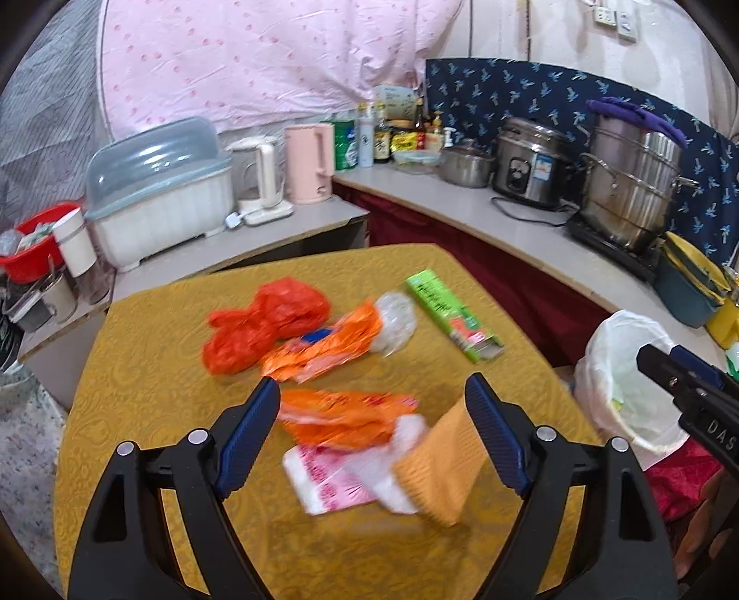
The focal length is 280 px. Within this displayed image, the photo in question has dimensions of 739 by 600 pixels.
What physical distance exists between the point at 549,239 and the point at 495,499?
1.864 feet

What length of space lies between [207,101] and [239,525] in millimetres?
931

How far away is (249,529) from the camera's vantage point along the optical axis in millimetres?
166

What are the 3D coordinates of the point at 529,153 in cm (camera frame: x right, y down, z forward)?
(45.1, -41.3, 63.7)

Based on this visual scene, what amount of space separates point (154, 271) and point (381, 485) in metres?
0.630

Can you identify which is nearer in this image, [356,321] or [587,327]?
[356,321]

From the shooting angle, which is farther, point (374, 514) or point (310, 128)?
point (310, 128)

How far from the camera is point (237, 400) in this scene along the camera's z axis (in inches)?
10.62

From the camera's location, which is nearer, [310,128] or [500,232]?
[500,232]

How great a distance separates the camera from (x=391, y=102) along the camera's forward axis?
39.10 inches

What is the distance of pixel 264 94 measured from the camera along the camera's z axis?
671 millimetres

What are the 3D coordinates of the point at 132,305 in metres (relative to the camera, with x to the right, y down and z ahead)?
(-0.429, 0.012, 0.378)

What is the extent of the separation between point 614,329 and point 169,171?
0.927 m

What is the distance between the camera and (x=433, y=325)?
0.373 metres

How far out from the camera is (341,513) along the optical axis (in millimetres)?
188

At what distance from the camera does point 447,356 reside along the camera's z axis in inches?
13.01

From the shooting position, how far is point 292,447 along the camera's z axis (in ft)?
0.774

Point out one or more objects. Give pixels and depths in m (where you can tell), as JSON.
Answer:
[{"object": "pink-printed bag", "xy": [332, 480], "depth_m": 0.182}, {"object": "green carton", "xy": [452, 314], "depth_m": 0.360}, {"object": "yellow table", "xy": [153, 369], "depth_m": 0.286}, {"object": "red bag", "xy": [263, 323], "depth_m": 0.282}, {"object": "clear plastic ball", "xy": [395, 318]}, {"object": "orange wrapper", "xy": [323, 346], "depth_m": 0.283}]
